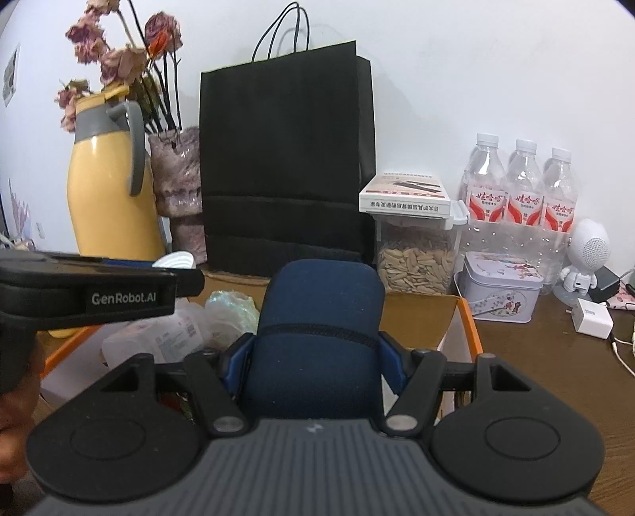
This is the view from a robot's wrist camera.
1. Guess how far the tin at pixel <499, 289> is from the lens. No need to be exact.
Approx. 31 cm
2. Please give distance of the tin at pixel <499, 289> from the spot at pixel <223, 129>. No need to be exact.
Approx. 42 cm
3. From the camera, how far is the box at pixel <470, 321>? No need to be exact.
Approx. 21 cm
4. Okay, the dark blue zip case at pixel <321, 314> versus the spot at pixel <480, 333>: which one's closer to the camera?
The dark blue zip case at pixel <321, 314>
